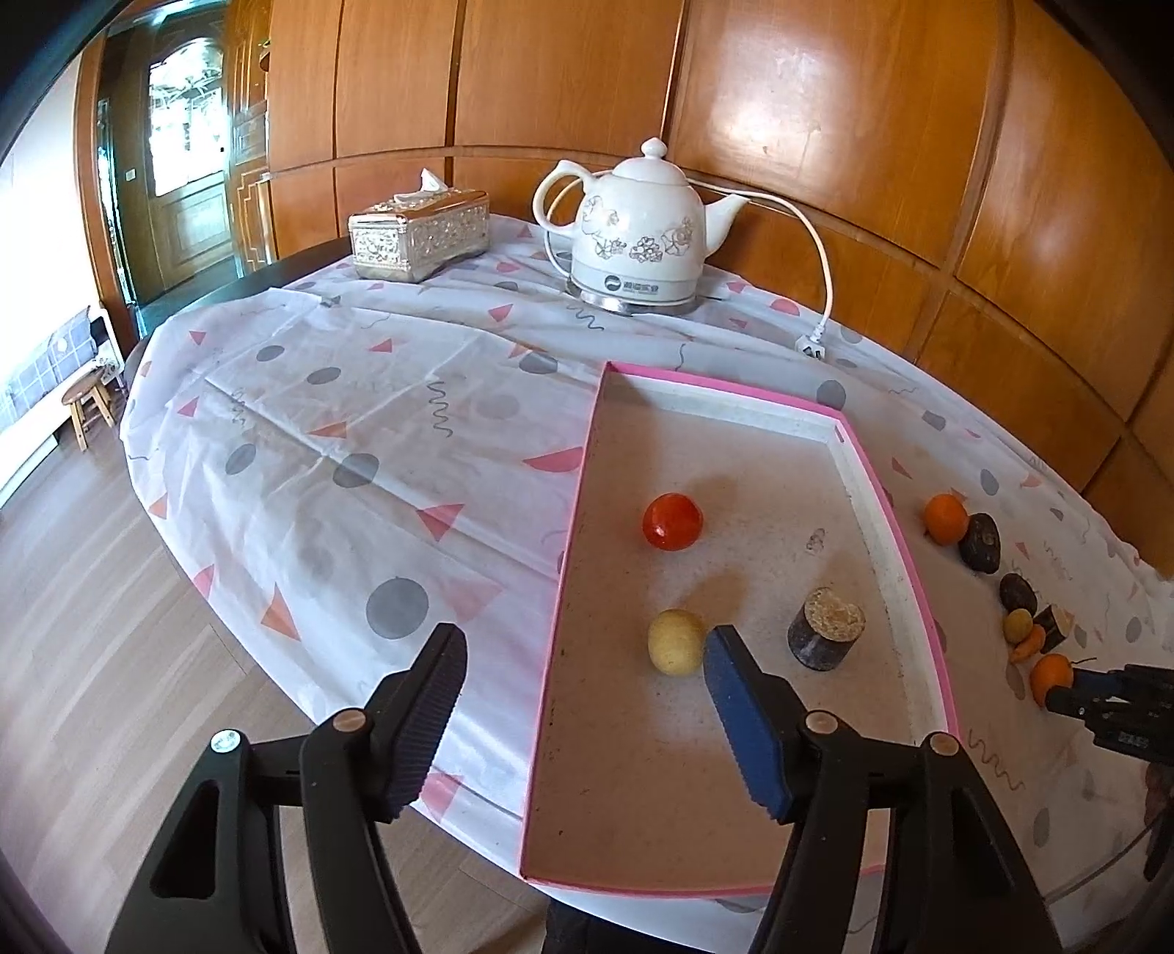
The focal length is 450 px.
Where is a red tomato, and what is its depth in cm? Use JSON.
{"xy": [672, 522], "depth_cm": 21.5}
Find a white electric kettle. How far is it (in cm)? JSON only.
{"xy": [635, 235], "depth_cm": 38.6}
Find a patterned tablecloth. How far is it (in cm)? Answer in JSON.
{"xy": [353, 441], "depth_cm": 26.7}
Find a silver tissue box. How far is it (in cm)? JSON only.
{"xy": [419, 234], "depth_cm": 44.4}
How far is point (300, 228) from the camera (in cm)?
84.8
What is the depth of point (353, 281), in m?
0.478
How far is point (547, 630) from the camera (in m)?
0.194
